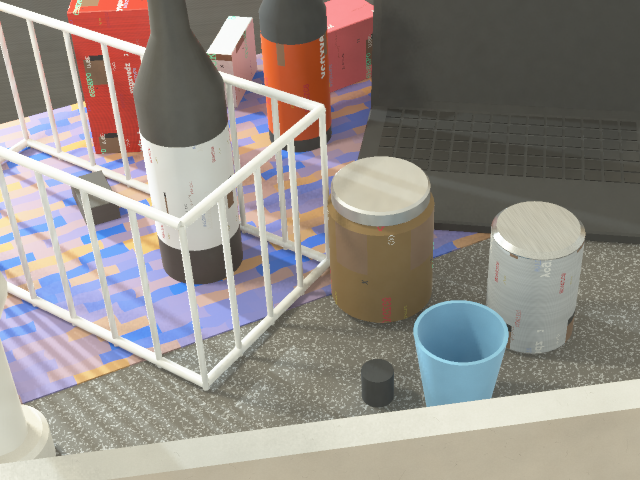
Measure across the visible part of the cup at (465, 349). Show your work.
Actual size ≈ 6.5 cm
Edges: (418, 356), (506, 344)
Size in pixels = √((506 - 418)² + (356 - 344)²) = 89 px
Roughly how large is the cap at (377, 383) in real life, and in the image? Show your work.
Actual size ≈ 3.8 cm
Edges: (377, 359), (377, 407)
Size in pixels = 407 - 359 = 48 px
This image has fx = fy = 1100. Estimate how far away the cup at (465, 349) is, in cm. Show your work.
Depth = focal length · actual size / size in pixels = 1100 · 6.5 / 89 = 80.3 cm
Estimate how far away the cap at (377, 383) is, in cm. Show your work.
Depth = focal length · actual size / size in pixels = 1100 · 3.8 / 48 = 87.1 cm
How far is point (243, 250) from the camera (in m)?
1.040
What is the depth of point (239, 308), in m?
0.976
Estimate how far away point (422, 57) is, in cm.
118.0
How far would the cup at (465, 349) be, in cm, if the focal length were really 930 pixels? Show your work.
Depth = focal length · actual size / size in pixels = 930 · 6.5 / 89 = 67.9 cm
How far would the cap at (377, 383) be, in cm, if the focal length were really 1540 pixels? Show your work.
Depth = focal length · actual size / size in pixels = 1540 · 3.8 / 48 = 121.9 cm
